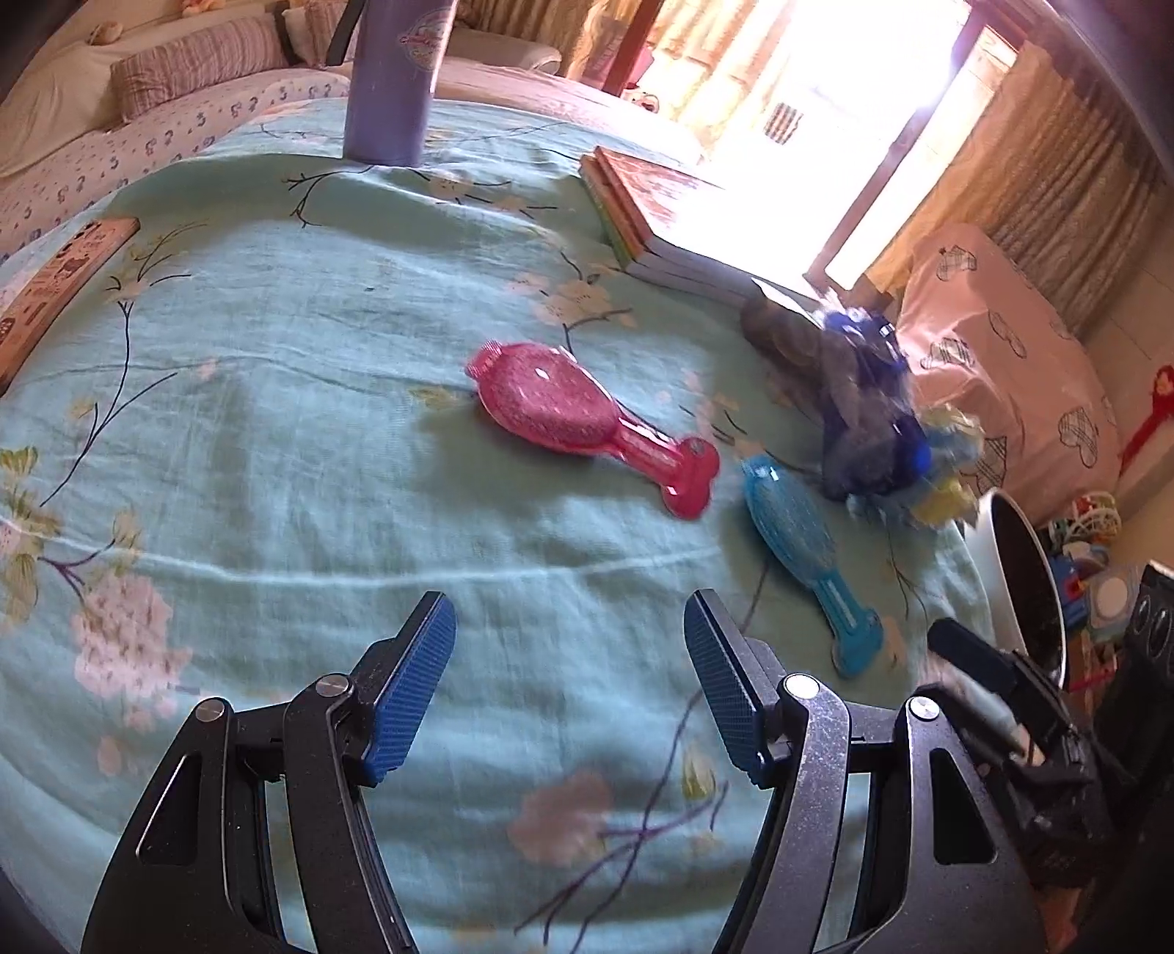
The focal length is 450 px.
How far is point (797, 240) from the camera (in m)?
2.11
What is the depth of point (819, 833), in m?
0.04
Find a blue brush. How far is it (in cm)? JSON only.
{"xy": [808, 558], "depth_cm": 16.3}
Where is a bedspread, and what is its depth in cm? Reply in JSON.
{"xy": [294, 478], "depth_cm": 12.8}
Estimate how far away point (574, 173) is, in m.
0.33
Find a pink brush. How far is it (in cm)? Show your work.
Pixel: (588, 419)
Opposite edges: (471, 358), (714, 480)
Span in pixels = √((714 − 471)² + (480 − 358)²) = 272 px
Real span ≈ 10.6 cm
Distance from the camera = focal length × real span ÷ span in pixels = 450 × 10.6 ÷ 272 = 17.5 cm
